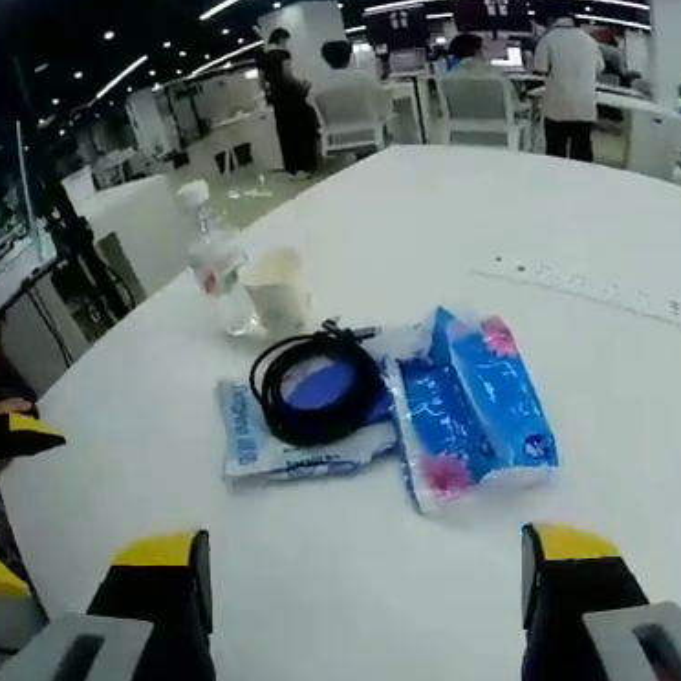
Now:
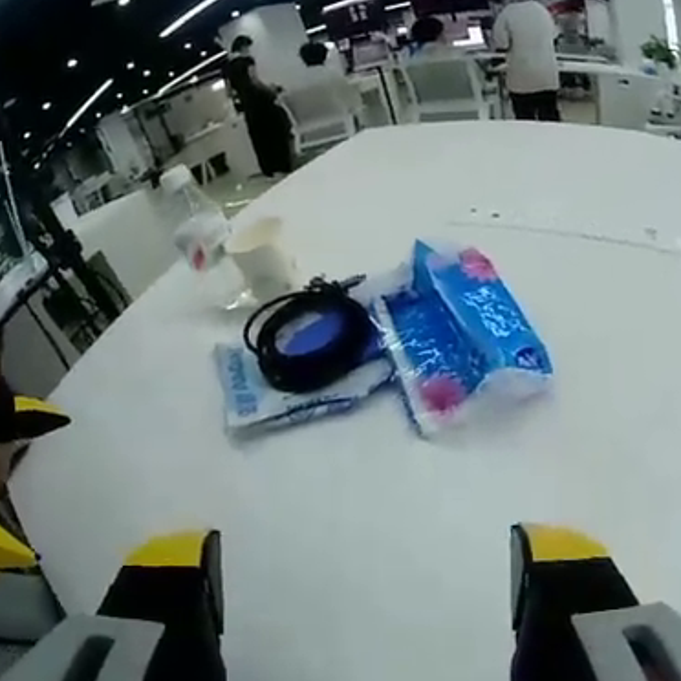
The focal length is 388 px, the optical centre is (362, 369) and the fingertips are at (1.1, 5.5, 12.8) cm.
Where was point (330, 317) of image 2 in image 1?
[340, 367]
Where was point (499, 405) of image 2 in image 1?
[504, 490]
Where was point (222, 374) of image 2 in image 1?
[225, 415]
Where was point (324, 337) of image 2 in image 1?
[333, 391]
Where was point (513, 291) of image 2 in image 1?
[529, 369]
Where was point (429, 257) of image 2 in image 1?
[450, 324]
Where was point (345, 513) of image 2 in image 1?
[338, 581]
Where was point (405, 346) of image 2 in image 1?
[414, 416]
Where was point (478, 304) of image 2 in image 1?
[493, 381]
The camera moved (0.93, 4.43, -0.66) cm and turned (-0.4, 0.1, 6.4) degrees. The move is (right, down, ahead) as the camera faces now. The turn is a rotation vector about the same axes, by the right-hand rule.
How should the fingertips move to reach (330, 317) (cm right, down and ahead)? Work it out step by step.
In image 1: (340, 367)
Lens distortion: small
With the camera's turn undone = (340, 367) rotated by (0.4, -0.1, -6.4) degrees = (339, 367)
Parallax in y = 367 - 317 = 50 px
Pixels from centre = 367 - 369 = -2 px
Depth = (focal length · move down - pixels from centre · move ahead) / parallax = (388 · 4.43 - (-2) · (-0.66)) / 50 = (1718.84 - 1.32) / 50 = 1717.52 / 50 = 34.4 cm
Right of the camera = (x - centre x) · depth / focal length = (330 - 362) · 34.4 / 388 = -2.8 cm
Down from the camera = (y - centre y) · depth / focal length = (317 - 369) · 34.4 / 388 = -4.6 cm
From the fingertips = (right, down, depth) - fingertips = (-2.8, -4.6, 34.4) - (1.1, 5.5, 12.8) = (-3.9, -10.1, 21.6) cm
Between the fingers? no
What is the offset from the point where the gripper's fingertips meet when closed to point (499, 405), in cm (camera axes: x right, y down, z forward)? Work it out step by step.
In image 1: (504, 490)
Lens distortion: too large to triangulate
Depth by eye ≈ 25.0 cm
Right of the camera ≈ 9.2 cm
Down from the camera ≈ 2.4 cm
From the fingertips = (right, down, depth) - fingertips = (9.2, 2.4, 25.0) - (1.1, 5.5, 12.8) = (8.1, -3.1, 12.2) cm
Between the fingers? no
